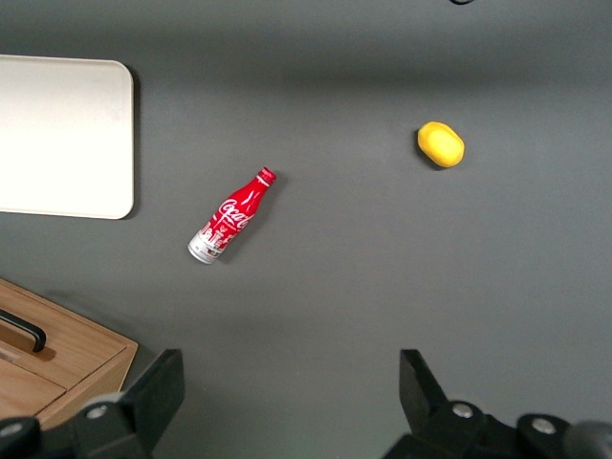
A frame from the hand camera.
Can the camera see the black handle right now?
Yes
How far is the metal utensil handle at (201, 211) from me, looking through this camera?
I can't answer that: there isn't a metal utensil handle in the photo.
